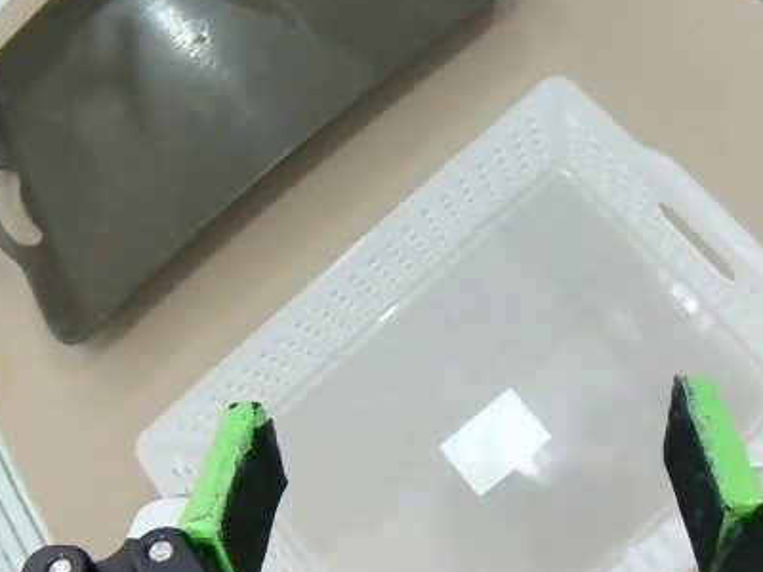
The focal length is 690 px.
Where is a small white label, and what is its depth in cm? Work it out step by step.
Position in the image: (500, 441)
Edges: (462, 474), (533, 416)
Size in the image = sqrt((533 - 462)^2 + (474 - 416)^2) = 92 px
True size ≈ 5.0 cm
Depth = focal length * true size / size in the image = 690 * 5.0 / 92 = 37.5 cm
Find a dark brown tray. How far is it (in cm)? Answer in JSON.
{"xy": [144, 100], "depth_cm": 46.3}
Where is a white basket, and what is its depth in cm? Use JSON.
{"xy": [533, 275], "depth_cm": 38.6}
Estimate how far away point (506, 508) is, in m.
0.35
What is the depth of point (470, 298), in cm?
38.8
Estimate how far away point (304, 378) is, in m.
0.39
